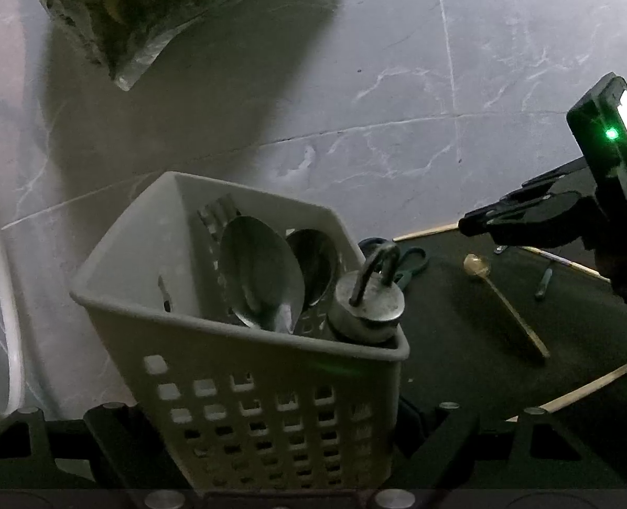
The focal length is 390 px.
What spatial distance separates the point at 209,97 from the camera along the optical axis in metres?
0.35

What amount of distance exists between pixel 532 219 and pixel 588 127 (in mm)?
74

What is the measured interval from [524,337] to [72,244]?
0.45m

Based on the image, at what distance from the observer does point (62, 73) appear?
0.29 metres

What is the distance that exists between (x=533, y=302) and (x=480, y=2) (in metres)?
0.35

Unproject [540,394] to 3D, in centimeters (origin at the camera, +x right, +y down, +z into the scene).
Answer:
(16.3, 9.4, 23.1)

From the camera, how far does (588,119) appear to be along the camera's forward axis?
17.0cm

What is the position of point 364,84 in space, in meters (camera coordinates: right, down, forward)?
(0.055, -0.178, 0.381)

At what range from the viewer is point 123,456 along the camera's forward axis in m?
0.07

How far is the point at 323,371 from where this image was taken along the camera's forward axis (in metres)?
0.09

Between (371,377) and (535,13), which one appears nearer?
(371,377)

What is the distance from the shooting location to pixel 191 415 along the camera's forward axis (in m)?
0.10

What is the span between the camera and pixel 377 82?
383 millimetres

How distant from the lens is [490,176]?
465mm

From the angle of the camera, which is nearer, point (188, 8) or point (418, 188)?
point (188, 8)

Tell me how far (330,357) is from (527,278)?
34.2cm

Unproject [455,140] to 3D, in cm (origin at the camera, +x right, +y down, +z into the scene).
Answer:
(16.9, -13.7, 43.2)

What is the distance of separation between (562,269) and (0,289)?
598 mm

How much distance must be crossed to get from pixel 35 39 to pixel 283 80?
0.26 meters

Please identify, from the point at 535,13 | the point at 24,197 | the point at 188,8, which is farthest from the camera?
the point at 535,13

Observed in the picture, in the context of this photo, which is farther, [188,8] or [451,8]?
[451,8]

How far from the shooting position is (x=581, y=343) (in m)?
0.27

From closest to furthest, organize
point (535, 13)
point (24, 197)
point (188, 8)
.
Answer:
point (188, 8) → point (24, 197) → point (535, 13)
